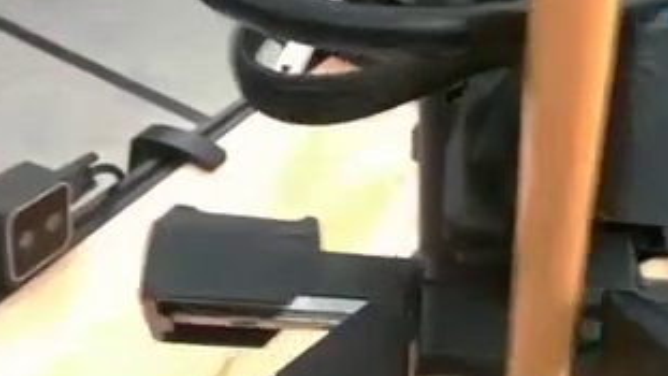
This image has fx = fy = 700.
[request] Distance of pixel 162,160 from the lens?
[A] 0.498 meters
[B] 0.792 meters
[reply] A
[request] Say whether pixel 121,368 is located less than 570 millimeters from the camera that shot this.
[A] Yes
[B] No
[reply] A
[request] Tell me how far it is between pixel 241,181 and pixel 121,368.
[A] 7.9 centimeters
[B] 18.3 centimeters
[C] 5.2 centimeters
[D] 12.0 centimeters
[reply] B
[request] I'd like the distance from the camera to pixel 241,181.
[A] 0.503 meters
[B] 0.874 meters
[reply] A
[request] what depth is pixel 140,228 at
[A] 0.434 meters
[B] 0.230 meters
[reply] A
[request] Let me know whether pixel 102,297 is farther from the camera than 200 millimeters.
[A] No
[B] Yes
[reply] B
